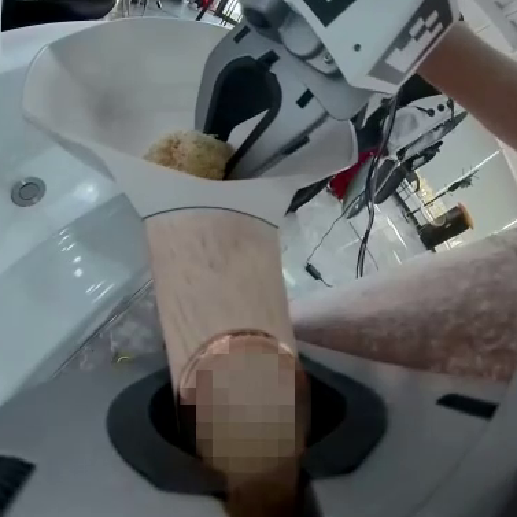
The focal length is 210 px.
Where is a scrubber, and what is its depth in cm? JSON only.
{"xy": [187, 154], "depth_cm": 13.0}
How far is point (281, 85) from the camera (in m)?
0.110
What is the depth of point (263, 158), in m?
0.141
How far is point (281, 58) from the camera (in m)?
0.101
